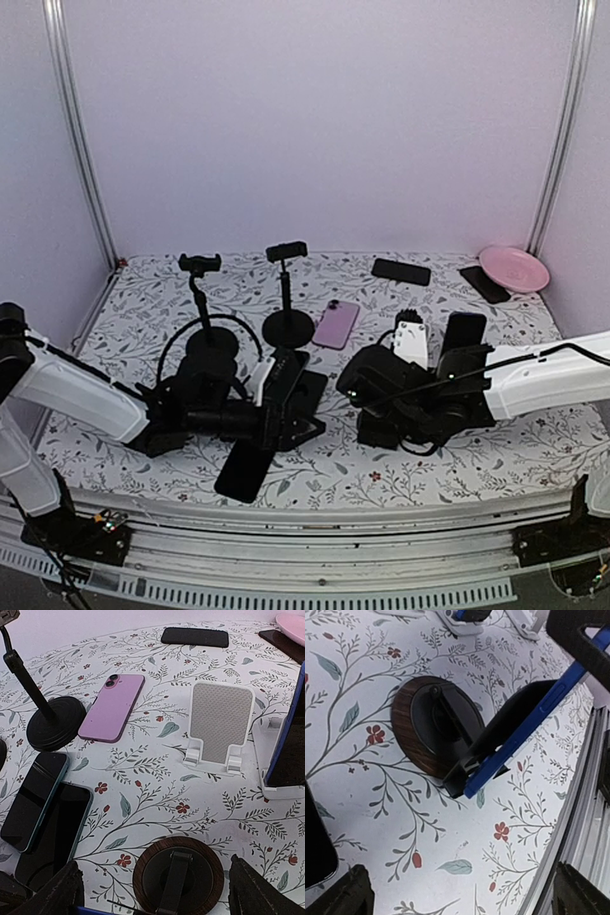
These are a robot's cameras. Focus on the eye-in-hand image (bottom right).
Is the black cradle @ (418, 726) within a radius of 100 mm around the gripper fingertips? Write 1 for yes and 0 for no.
0

